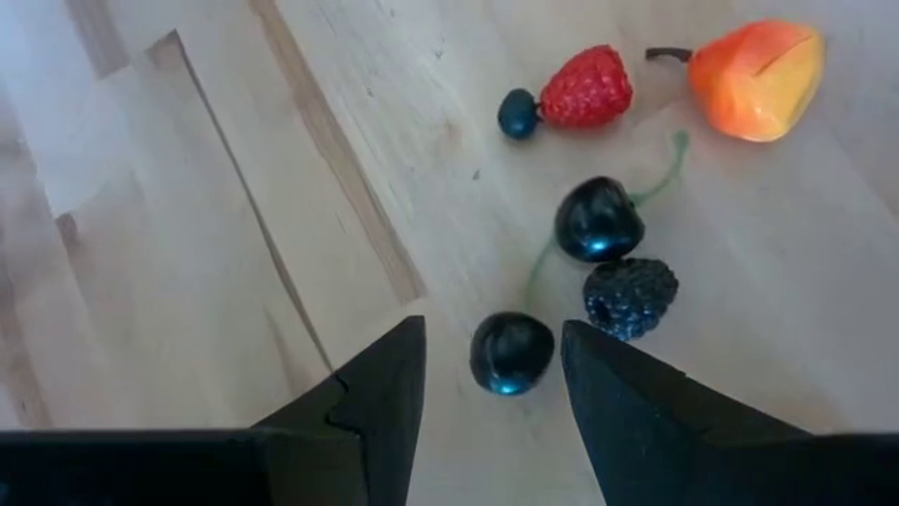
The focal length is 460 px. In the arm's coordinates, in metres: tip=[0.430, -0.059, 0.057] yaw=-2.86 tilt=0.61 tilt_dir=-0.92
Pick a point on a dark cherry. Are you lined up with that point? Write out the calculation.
Dark cherry: at (513, 353)
Where the gripper would land if lowered straight down: (508, 339)
Error right in the image ≈ 0.002 m
Error up in the image ≈ -0.004 m
Image right, in the arm's axes = (cos(yaw), sin(yaw)) = (cos(-2.86), sin(-2.86)) = (-0.961, -0.278)
Image up, in the arm's axes = (-sin(yaw), cos(yaw)) = (0.278, -0.961)
Move = error right × image right + error up × image up = 0.002 × (-0.961, -0.278) + (-0.004) × (0.278, -0.961) = (-0.003, 0.003) m
Target = tip + move = (0.430, -0.059) + (-0.003, 0.003) = (0.427, -0.056) m
Distance to move = √((-0.003)² + 0.003²) = 0.004 m
Lined up (within 0.02 m)? 0.004 < 0.02, so yes
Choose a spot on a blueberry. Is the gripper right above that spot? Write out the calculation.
Blueberry: at (519, 113)
Where the gripper would land if lowered straight down: (508, 339)
Error right in the image ≈ 0.006 m
Error up in the image ≈ 0.071 m
Image right, in the arm's axes = (cos(yaw), sin(yaw)) = (cos(-2.86), sin(-2.86)) = (-0.961, -0.278)
Image up, in the arm's axes = (-sin(yaw), cos(yaw)) = (0.278, -0.961)
Move = error right × image right + error up × image up = 0.006 × (-0.961, -0.278) + 0.071 × (0.278, -0.961) = (0.014, -0.070) m
Target = tip + move = (0.430, -0.059) + (0.014, -0.070) = (0.444, -0.129) m
Distance to move = √(0.014² + (-0.070)²) = 0.071 m
Lined up (within 0.02 m)? 0.071 ≥ 0.02, so no
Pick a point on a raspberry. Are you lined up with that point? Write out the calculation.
Raspberry: at (586, 87)
Where the gripper would land if lowered straight down: (508, 339)
Error right in the image ≈ 0.026 m
Error up in the image ≈ 0.074 m
Image right, in the arm's axes = (cos(yaw), sin(yaw)) = (cos(-2.86), sin(-2.86)) = (-0.961, -0.278)
Image up, in the arm's axes = (-sin(yaw), cos(yaw)) = (0.278, -0.961)
Move = error right × image right + error up × image up = 0.026 × (-0.961, -0.278) + 0.074 × (0.278, -0.961) = (-0.004, -0.078) m
Target = tip + move = (0.430, -0.059) + (-0.004, -0.078) = (0.426, -0.137) m
Distance to move = √((-0.004)² + (-0.078)²) = 0.078 m
Lined up (within 0.02 m)? 0.078 ≥ 0.02, so no
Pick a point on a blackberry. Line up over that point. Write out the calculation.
Blackberry: at (631, 297)
Where the gripper would land if lowered straight down: (508, 339)
Error right in the image ≈ 0.034 m
Error up in the image ≈ 0.011 m
Image right, in the arm's axes = (cos(yaw), sin(yaw)) = (cos(-2.86), sin(-2.86)) = (-0.961, -0.278)
Image up, in the arm's axes = (-sin(yaw), cos(yaw)) = (0.278, -0.961)
Move = error right × image right + error up × image up = 0.034 × (-0.961, -0.278) + 0.011 × (0.278, -0.961) = (-0.030, -0.020) m
Target = tip + move = (0.430, -0.059) + (-0.030, -0.020) = (0.400, -0.079) m
Distance to move = √((-0.030)² + (-0.020)²) = 0.036 m
Lined up before moving (within 0.02 m)? 0.036 ≥ 0.02, so no
